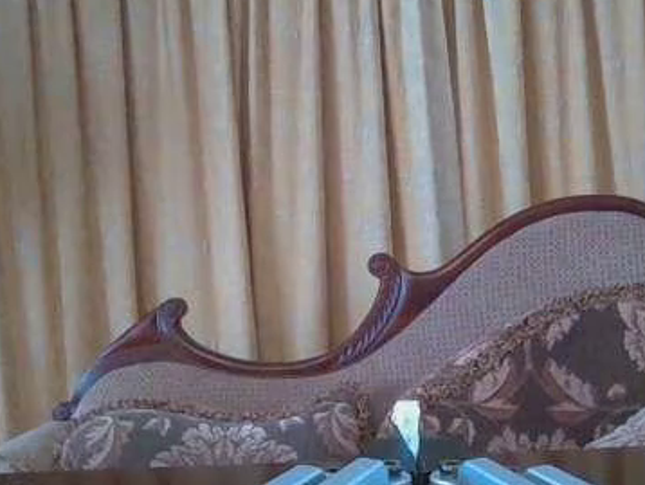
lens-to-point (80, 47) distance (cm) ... 249
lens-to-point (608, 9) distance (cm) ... 225
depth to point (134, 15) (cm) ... 247
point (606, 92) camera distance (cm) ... 225
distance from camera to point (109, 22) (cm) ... 248
